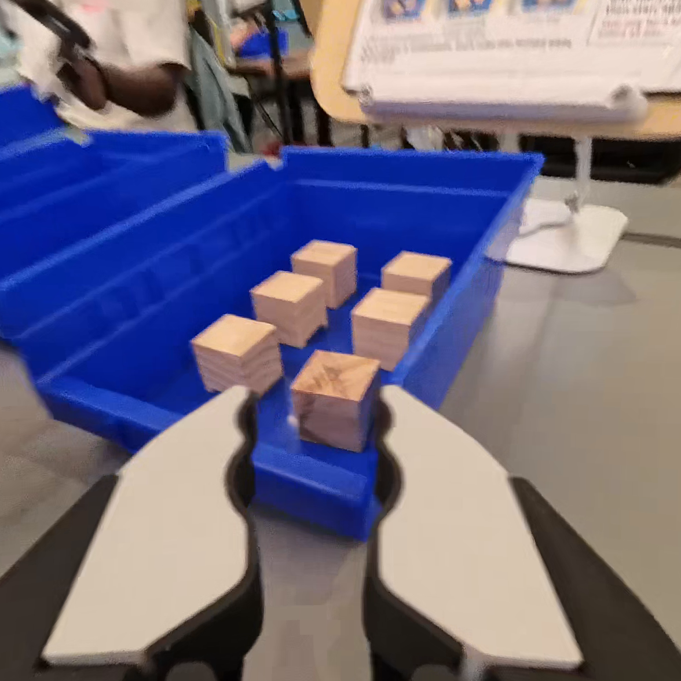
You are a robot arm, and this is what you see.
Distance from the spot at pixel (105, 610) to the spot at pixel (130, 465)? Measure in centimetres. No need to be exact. It's about 3 centimetres.
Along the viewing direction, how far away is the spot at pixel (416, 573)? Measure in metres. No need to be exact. Roughly 0.07 metres from the viewpoint.
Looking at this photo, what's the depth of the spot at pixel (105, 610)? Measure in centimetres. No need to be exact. Approximately 6 centimetres.
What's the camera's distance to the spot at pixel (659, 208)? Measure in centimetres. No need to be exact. Roughly 55 centimetres.
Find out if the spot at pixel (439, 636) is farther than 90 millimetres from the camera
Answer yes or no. No
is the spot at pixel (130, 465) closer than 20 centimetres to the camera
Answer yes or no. Yes
